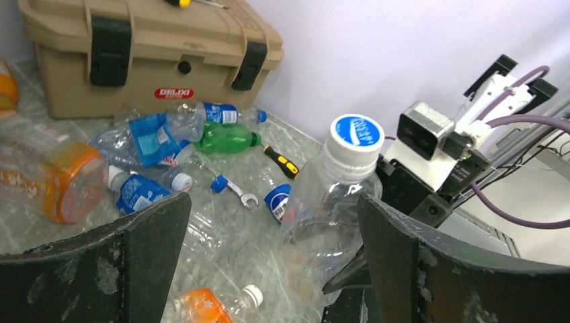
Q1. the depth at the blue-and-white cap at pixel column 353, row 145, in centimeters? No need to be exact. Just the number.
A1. 15

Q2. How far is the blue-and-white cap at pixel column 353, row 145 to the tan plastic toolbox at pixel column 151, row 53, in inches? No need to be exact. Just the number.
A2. 17

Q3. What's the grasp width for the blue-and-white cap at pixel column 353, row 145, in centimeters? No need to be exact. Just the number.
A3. 3

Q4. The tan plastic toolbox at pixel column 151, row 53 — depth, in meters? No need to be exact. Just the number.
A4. 0.46

